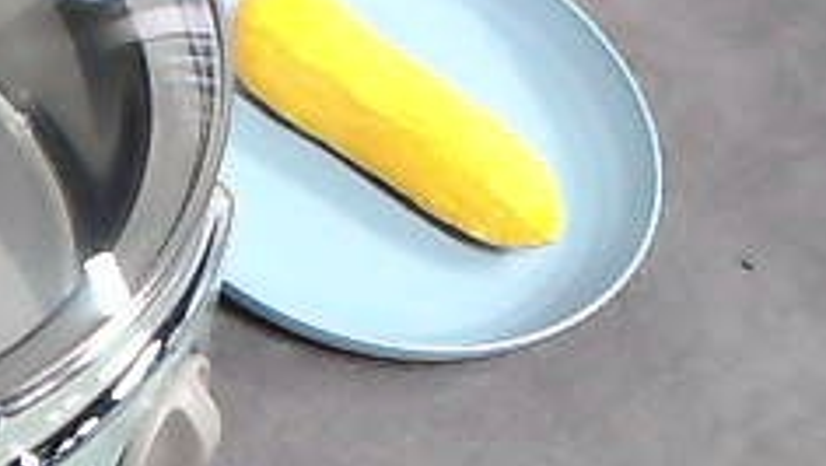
Side to side, the width of the corn located at [320, 68] is about 4.1 centimetres.
Relative to the camera, the corn located at [320, 68] sits at a depth of 53.5 centimetres.
In camera coordinates, the plate located at [337, 261] has a depth of 52.9 centimetres.
